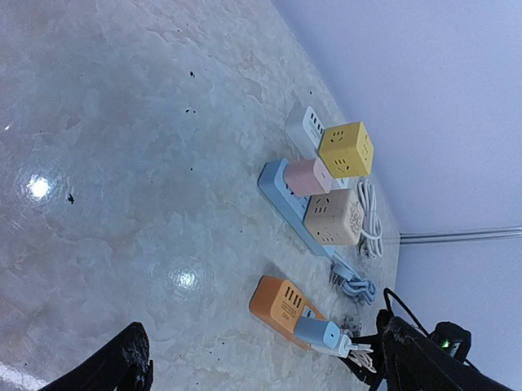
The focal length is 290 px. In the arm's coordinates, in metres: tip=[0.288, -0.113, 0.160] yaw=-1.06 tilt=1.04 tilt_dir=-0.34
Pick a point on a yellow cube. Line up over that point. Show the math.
Yellow cube: pixel (347, 147)
Going straight down, the gripper lands at: (103, 284)
Gap right in the image ≈ 0.275 m
Gap up in the image ≈ 0.154 m
Image right, in the arm's axes = (cos(yaw), sin(yaw)) = (cos(-1.06), sin(-1.06)) = (0.489, -0.872)
Image up, in the arm's axes = (-sin(yaw), cos(yaw)) = (0.872, 0.489)
Move = gap right × image right + gap up × image up = 0.275 × (0.489, -0.872) + 0.154 × (0.872, 0.489) = (0.269, -0.164) m
Target = tip + move = (0.288, -0.113) + (0.269, -0.164) = (0.557, -0.277) m
Length of the move = √(0.269² + (-0.164)²) = 0.315 m
Lined up already (within 0.02 m)? 0.315 ≥ 0.02, so no
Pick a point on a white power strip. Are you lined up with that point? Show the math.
White power strip: pixel (303, 126)
Going straight down, the gripper lands at: (103, 284)
Gap right in the image ≈ 0.242 m
Gap up in the image ≈ 0.185 m
Image right, in the arm's axes = (cos(yaw), sin(yaw)) = (cos(-1.06), sin(-1.06)) = (0.489, -0.872)
Image up, in the arm's axes = (-sin(yaw), cos(yaw)) = (0.872, 0.489)
Move = gap right × image right + gap up × image up = 0.242 × (0.489, -0.872) + 0.185 × (0.872, 0.489) = (0.280, -0.121) m
Target = tip + move = (0.288, -0.113) + (0.280, -0.121) = (0.568, -0.234) m
Length of the move = √(0.280² + (-0.121)²) = 0.305 m
Lined up (within 0.02 m)? 0.305 ≥ 0.02, so no
